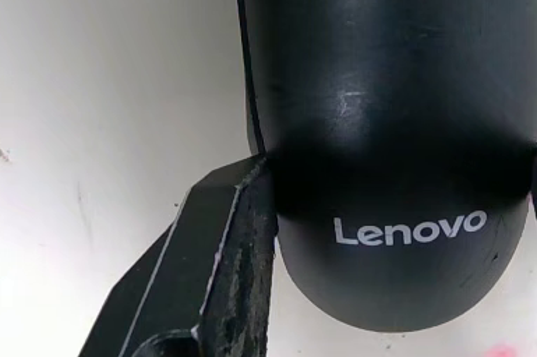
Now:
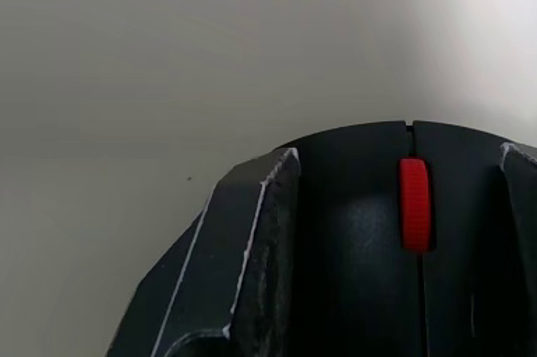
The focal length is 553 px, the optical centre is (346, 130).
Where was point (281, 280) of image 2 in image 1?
on the gripper
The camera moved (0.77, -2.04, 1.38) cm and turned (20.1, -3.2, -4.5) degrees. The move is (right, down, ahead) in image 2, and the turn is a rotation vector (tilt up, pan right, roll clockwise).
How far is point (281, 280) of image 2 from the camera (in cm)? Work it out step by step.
Same point in image 1: it moves with the camera, so can't triangulate
Depth: about 7.8 cm
